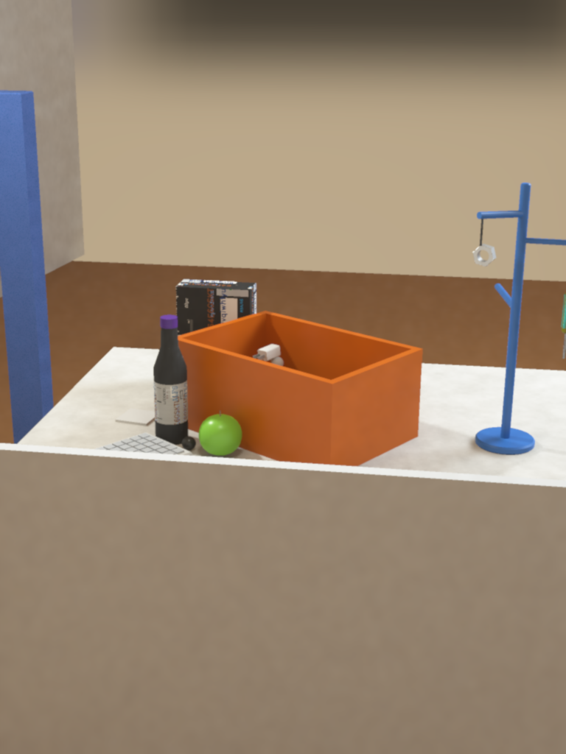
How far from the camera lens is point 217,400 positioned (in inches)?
75.87

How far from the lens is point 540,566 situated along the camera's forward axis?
1.32m

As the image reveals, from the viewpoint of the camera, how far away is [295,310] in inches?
223.34

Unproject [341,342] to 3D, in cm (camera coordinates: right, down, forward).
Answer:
(11.1, -6.5, 202.6)

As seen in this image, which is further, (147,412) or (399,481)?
(147,412)

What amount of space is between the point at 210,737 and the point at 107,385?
0.94 m

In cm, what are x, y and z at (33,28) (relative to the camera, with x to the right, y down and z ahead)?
(-139.6, -195.2, 598.6)

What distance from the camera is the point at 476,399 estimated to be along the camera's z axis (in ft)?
7.12

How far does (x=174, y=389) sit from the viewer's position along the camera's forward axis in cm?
189.3

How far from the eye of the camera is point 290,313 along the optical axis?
561.7 centimetres

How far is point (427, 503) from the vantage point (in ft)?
4.30

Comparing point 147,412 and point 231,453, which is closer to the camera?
point 231,453

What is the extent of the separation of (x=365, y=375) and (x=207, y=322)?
47.7 cm

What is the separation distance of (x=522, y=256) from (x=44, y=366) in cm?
203.6

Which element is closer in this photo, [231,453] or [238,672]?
[238,672]

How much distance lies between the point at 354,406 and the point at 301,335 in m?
0.33

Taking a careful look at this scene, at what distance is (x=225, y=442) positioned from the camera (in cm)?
184.8
